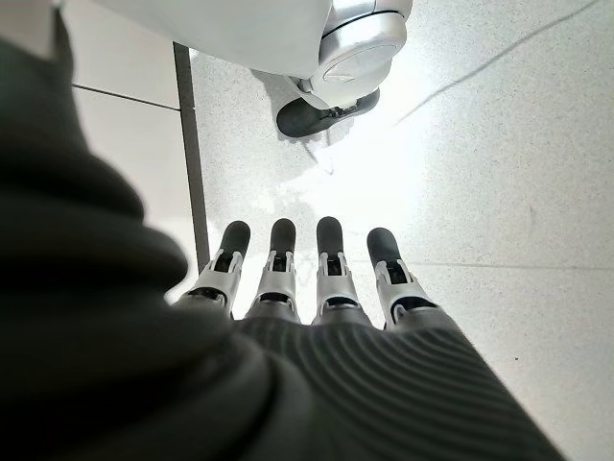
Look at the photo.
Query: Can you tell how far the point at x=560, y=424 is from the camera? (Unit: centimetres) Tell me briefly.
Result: About 61.1 centimeters from the camera.
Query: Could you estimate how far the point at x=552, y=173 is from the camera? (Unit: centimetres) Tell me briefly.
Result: Estimated at 49.5 centimeters.
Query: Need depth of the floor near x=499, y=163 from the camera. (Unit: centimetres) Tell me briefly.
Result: 51.3 centimeters or so.
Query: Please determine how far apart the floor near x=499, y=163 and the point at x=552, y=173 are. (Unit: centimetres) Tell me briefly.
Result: Around 8.6 centimeters, point to point.
